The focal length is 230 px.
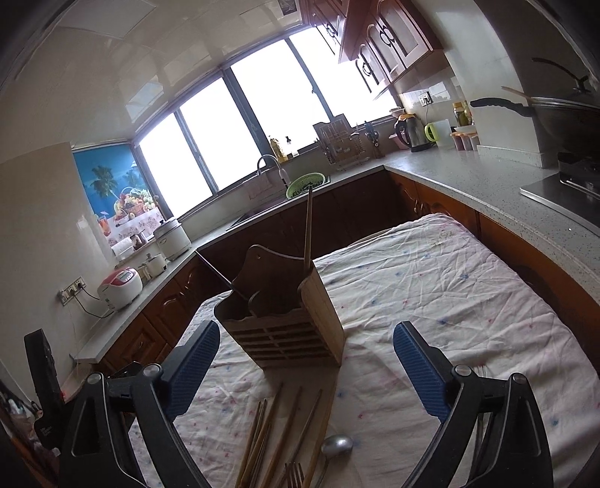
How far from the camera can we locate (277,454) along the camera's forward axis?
7.84 inches

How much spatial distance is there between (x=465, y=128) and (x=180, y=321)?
5.868 feet

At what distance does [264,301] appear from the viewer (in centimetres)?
30.0

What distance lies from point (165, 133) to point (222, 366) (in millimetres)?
2551

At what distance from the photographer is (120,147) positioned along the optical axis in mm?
1695

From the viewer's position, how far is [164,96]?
1.553 metres

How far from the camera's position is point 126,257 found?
1.483 m

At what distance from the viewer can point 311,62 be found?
155.2cm

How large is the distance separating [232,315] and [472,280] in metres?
0.380

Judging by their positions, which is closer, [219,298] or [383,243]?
[383,243]

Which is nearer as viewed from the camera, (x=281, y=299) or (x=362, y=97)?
(x=281, y=299)

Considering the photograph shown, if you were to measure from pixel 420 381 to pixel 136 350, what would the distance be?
1257 mm

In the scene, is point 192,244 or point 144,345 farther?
point 192,244

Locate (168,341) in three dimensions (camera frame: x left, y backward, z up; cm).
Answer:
(77.2, -108.8, -47.3)

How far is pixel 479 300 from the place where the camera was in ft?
0.853

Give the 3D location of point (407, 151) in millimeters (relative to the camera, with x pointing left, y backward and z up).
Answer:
(-701, -1343, 723)

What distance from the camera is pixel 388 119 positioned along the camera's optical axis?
1599 mm

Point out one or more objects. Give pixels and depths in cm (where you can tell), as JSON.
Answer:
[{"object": "metal spoon", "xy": [336, 447], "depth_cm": 18.7}, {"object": "chopsticks", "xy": [284, 436], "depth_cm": 22.3}, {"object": "fork", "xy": [294, 475]}]
